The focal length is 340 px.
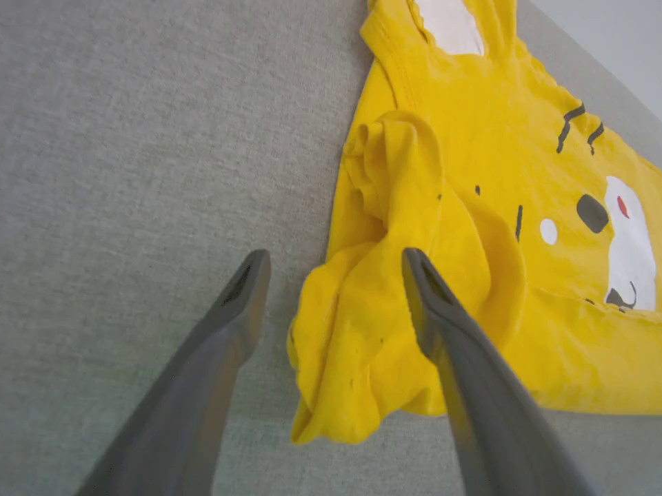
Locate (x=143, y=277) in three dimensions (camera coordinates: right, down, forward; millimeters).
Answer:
(-69, 11, 121)

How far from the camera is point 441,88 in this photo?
18.3cm

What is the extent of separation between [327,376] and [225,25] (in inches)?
6.17

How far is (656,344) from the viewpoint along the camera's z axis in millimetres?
252

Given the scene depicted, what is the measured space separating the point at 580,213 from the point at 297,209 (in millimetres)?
215

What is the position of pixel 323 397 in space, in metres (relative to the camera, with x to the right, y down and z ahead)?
(-0.002, 0.049, 0.112)

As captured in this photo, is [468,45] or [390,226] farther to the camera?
[468,45]

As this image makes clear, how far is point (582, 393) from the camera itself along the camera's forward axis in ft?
0.65

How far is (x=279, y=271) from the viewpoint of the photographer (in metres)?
0.14

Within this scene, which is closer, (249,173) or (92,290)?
(92,290)

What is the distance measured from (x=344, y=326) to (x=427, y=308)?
42 millimetres

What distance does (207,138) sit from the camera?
136 mm

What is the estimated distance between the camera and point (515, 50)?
248mm

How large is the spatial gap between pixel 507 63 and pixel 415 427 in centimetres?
24.6

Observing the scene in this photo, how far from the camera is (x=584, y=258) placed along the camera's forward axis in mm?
229

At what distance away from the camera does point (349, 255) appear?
13.5 centimetres

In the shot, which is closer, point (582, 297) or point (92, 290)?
point (92, 290)
